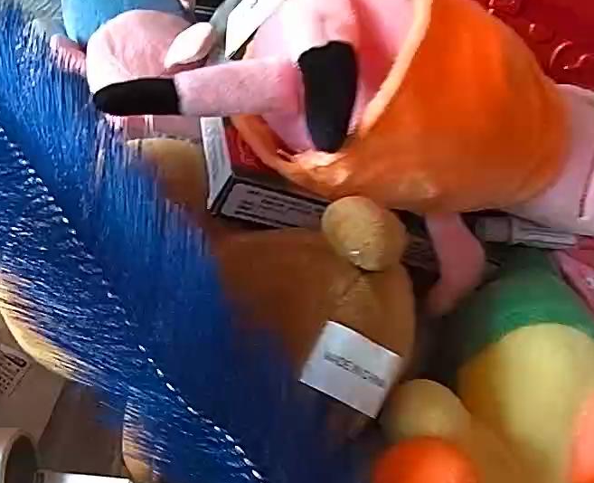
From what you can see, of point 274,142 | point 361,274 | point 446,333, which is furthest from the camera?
point 446,333

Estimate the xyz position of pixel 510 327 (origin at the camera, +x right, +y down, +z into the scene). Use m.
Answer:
(0.084, 0.030, 0.206)

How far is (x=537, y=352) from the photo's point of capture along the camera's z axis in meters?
0.198

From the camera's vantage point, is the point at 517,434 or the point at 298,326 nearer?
the point at 298,326

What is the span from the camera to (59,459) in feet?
0.713

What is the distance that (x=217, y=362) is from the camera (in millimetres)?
145

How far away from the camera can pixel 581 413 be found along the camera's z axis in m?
0.189

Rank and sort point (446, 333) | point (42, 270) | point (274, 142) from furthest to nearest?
point (446, 333) > point (274, 142) > point (42, 270)

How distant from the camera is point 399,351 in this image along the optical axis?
0.168 metres

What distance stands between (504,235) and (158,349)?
17.4 centimetres

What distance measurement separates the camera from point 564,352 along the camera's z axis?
19.8 centimetres

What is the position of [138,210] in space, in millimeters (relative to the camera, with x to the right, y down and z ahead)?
(-43, -10, 151)

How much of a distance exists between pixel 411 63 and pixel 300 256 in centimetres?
6.9

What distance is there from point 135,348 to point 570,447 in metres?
0.163

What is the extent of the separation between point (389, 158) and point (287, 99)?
3.7 cm

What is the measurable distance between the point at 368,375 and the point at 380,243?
4.0 cm

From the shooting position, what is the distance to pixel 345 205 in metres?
0.173

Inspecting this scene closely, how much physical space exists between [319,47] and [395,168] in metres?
0.043

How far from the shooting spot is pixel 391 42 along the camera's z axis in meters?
0.148

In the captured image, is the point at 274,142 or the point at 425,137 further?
the point at 274,142

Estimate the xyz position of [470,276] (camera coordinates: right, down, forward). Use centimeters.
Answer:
(7.3, 1.2, 22.8)

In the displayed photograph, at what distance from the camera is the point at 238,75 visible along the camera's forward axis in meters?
0.169

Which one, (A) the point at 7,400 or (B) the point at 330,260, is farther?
(A) the point at 7,400
